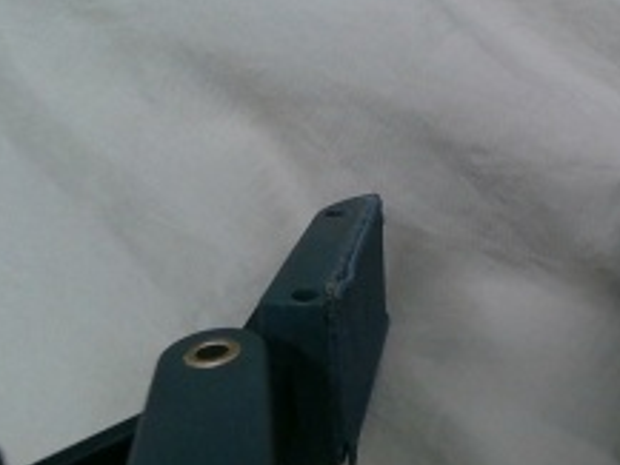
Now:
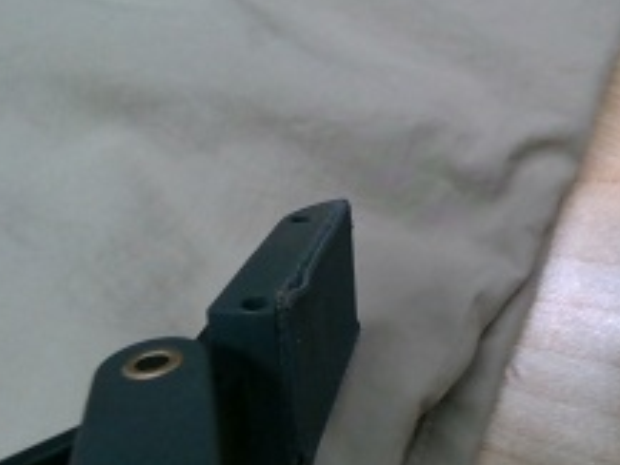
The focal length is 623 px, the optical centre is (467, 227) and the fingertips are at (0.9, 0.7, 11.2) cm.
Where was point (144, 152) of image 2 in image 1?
[275, 158]
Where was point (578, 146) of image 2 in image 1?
out of view
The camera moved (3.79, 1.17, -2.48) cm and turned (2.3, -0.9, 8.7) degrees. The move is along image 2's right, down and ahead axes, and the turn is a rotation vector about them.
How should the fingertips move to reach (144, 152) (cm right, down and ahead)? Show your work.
In image 1: (275, 158)
Lens distortion: small
Corrected for the turn = (275, 158) rotated by (-2.3, 0.9, -8.7) degrees = (280, 212)
Disparity in x = 280 - 144 = 136 px
Pixels from centre = 280 - 467 = -187 px
Depth = (focal length * move right - pixels from centre * move ahead) / disparity = (623 * 3.79 - (-187) * (-2.48)) / 136 = (2361.17 - 463.76) / 136 = 1897.41 / 136 = 14.0 cm
Right of the camera = (x - centre x) * depth / focal length = (144 - 467) * 14.0 / 623 = -7.3 cm
Down from the camera = (y - centre y) * depth / focal length = (152 - 227) * 14.0 / 623 = -1.7 cm
From the fingertips = (right, down, depth) - fingertips = (-7.3, -1.7, 14.0) - (0.9, 0.7, 11.2) = (-8.2, -2.4, 2.8) cm
Would closing now pinch that exact spot? no
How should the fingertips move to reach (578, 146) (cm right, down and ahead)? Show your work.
In image 1: out of view, so can't triangulate
Depth ~ 14.1 cm
Right of the camera = (x - centre x) * depth / focal length = (578 - 467) * 14.1 / 623 = 2.5 cm
Down from the camera = (y - centre y) * depth / focal length = (146 - 227) * 14.1 / 623 = -1.8 cm
From the fingertips = (right, down, depth) - fingertips = (2.5, -1.8, 14.1) - (0.9, 0.7, 11.2) = (1.6, -2.5, 2.9) cm
Would closing now pinch that exact spot? no
